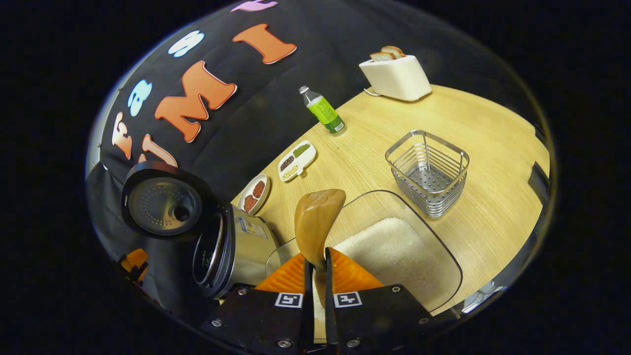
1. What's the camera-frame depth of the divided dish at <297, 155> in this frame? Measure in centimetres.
54.7
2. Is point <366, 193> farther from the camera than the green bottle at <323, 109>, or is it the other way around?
green bottle at <323, 109>
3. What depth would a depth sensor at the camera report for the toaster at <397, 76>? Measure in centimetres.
29.1
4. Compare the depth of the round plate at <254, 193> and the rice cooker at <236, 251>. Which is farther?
round plate
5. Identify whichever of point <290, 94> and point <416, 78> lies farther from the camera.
point <290, 94>
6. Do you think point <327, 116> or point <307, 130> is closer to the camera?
point <327, 116>
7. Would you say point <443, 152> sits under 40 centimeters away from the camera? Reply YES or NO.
YES
